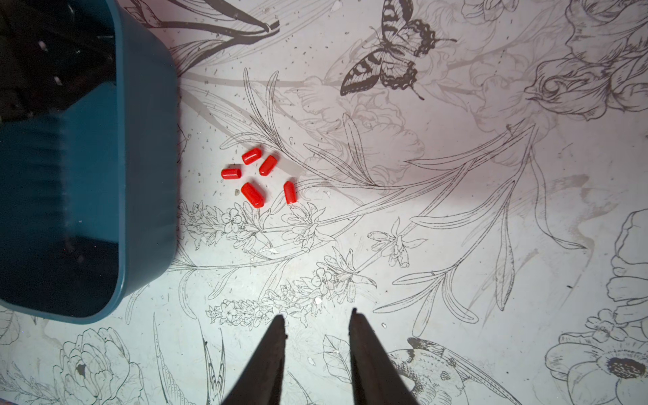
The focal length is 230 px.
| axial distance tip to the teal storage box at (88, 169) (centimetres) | 16.8 |
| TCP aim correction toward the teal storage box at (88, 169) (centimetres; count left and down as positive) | [24.9, -0.4] |
